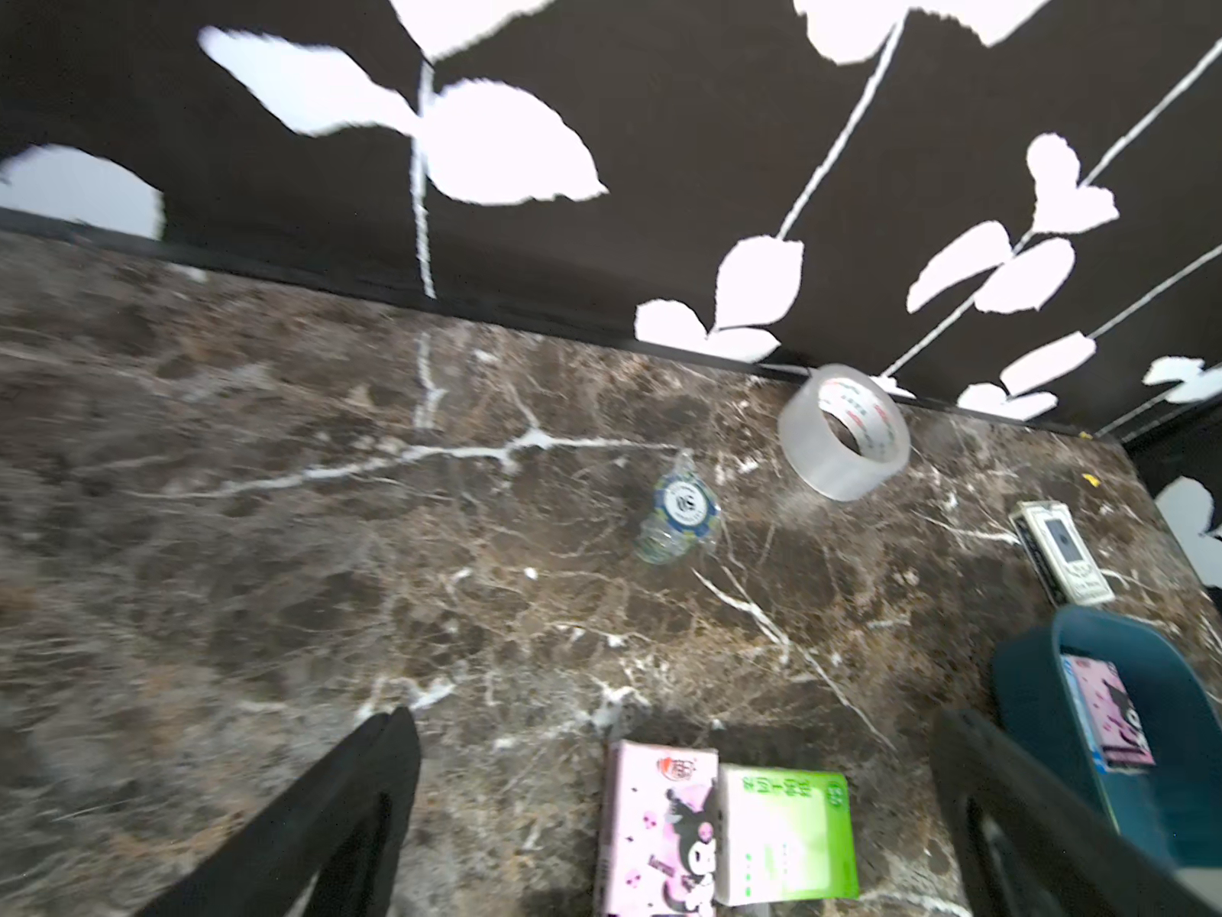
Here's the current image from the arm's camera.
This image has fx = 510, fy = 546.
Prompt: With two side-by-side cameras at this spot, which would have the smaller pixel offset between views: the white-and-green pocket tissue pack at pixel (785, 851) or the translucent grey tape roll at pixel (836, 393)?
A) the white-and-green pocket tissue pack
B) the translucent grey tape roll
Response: B)

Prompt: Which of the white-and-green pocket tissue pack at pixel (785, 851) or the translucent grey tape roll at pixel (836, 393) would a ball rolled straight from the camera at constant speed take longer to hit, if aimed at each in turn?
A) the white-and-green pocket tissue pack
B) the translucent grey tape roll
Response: B)

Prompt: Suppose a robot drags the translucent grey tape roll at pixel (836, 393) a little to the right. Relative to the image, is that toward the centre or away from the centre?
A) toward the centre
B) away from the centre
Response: B)

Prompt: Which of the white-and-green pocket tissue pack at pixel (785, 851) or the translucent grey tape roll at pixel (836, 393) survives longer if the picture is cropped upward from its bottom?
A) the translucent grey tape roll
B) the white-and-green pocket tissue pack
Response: A)

